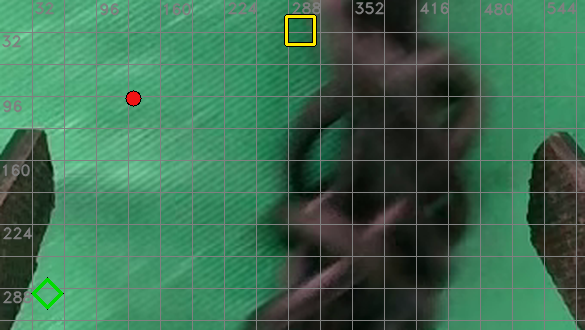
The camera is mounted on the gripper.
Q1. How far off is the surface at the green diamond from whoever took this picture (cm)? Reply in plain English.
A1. The surface at the green diamond has a depth from the camera of 18.4 centimetres.

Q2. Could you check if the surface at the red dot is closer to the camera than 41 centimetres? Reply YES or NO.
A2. YES

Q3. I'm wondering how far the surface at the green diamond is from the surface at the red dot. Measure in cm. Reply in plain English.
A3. From the surface at the red dot to the surface at the green diamond it is 5.3 centimetres.

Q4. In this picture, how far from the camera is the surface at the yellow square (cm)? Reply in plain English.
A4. Looking through the camera, the surface at the yellow square is about 17.9 centimetres away.

